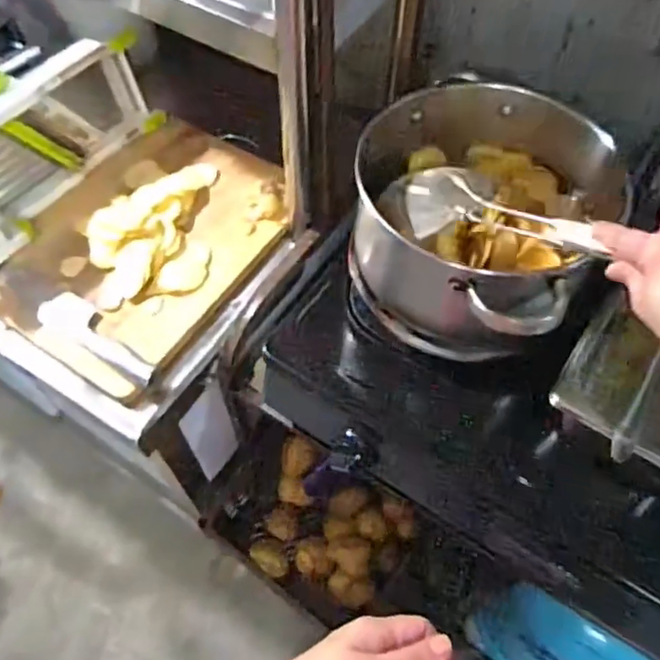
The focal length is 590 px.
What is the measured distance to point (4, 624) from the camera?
119.9cm

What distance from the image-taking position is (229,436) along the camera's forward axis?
881 mm

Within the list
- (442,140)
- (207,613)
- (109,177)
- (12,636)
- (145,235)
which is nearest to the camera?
(442,140)

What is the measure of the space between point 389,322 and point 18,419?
3.654 feet

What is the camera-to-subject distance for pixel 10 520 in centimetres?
137.9

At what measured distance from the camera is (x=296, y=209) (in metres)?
0.759

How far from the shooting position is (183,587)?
1356mm

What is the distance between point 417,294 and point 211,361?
0.888 ft

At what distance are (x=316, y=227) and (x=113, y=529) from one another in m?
0.944

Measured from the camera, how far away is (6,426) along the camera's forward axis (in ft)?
4.610

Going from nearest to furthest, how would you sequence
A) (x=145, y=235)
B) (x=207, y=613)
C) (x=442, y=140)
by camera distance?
1. (x=442, y=140)
2. (x=145, y=235)
3. (x=207, y=613)

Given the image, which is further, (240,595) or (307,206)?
(240,595)

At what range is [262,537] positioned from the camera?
959 mm

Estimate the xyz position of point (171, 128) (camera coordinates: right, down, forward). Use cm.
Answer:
(-23.9, -30.4, 89.2)

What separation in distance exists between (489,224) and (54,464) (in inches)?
45.33

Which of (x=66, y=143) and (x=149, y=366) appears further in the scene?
(x=66, y=143)

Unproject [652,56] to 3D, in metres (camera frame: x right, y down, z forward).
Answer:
(0.377, -0.320, 0.691)

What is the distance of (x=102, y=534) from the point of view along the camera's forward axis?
52.70 inches

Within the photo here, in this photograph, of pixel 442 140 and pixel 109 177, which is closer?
pixel 442 140

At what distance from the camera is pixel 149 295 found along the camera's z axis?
0.735 m

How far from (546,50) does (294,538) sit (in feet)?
2.598

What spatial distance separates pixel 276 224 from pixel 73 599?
3.261ft

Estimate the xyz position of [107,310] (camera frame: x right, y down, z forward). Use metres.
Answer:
(-0.275, -0.024, 0.730)
